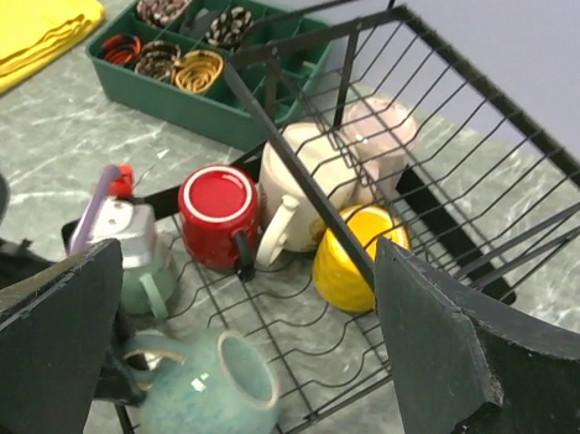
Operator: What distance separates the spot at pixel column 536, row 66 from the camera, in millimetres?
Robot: 640mm or so.
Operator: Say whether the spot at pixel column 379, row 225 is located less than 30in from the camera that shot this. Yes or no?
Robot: yes
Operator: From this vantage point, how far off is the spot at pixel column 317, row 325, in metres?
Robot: 0.532m.
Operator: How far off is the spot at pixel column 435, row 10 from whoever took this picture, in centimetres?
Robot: Somewhere near 64.7cm.
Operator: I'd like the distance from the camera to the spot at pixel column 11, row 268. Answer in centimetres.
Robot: It's roughly 32.2cm from the lens.
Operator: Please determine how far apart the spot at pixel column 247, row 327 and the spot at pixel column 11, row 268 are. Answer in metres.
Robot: About 0.264m, straight-line.
